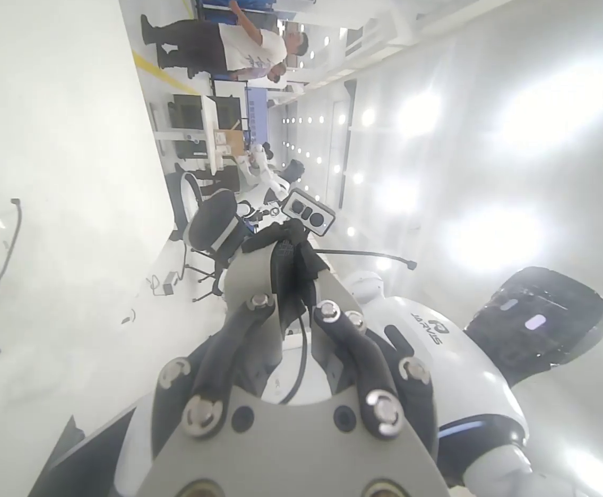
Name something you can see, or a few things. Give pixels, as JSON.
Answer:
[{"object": "thin black zip tie", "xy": [366, 254]}]

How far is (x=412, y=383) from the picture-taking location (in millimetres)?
68

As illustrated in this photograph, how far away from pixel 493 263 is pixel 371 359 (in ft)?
14.393

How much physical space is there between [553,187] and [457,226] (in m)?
1.156

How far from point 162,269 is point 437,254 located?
418.1 centimetres

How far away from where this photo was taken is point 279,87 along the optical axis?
5.935 meters

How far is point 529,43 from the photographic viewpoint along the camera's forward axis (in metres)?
2.933

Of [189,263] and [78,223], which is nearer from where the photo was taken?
[78,223]

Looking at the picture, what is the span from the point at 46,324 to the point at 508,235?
4.364m

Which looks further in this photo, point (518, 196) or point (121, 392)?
point (518, 196)

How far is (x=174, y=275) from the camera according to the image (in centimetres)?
248.0

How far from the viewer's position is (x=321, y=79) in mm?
5739

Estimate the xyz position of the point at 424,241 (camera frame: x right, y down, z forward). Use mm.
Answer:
(2236, -136, 4327)

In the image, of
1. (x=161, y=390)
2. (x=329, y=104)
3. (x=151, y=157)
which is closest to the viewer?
(x=161, y=390)

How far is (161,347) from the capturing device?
2124 millimetres

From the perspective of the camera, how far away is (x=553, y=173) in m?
2.880

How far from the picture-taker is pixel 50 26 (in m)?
0.322

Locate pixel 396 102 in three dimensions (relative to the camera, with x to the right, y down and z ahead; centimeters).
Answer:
(178.7, -275.5, 448.1)
